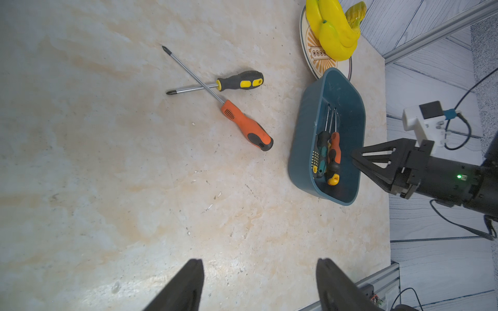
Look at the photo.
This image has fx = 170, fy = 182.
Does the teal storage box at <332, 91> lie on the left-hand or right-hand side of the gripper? Right
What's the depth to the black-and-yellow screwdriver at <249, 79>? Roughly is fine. 280 millimetres
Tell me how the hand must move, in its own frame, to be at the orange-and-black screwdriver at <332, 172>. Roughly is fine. 165 millimetres to the right, then 92 millimetres down, then 256 millimetres forward
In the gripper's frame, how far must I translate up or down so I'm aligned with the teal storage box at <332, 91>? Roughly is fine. 46 millimetres up
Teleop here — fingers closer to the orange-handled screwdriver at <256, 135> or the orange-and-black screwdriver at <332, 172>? The orange-handled screwdriver
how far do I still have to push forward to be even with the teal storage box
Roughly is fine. 363 millimetres
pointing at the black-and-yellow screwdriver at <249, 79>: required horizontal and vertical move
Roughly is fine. 6 millimetres to the left, then 74 millimetres up
